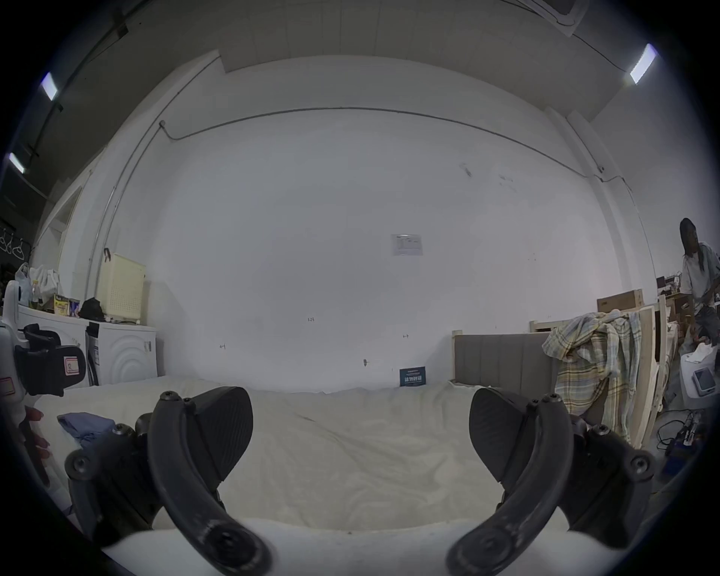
Input: Camera distance of point column 215, row 301? Reply in plain English.
Output: Estimated at 4.3 ft.
Input: Which one is less deep in the scene, point column 268, row 444 or point column 492, row 169? Reply in plain English.
Output: Pretty sure it's point column 268, row 444.
Input: Under 8 ft from the camera, point column 260, row 240?
Output: Yes.
Input: Guess how far point column 496, row 304 is from the lens. Reply in plain English.
Output: About 4.7 ft.
Input: Find the depth of point column 254, row 227. Reply in plain English.
Output: Roughly 4.7 ft from the viewpoint.
Input: Less than 3 ft between the lens and point column 437, row 181?
Output: No.
Input: Taking depth into account, what's the distance between point column 492, row 169 and point column 215, row 301? Reply in plain English.
Output: They're about 9.2 ft apart.
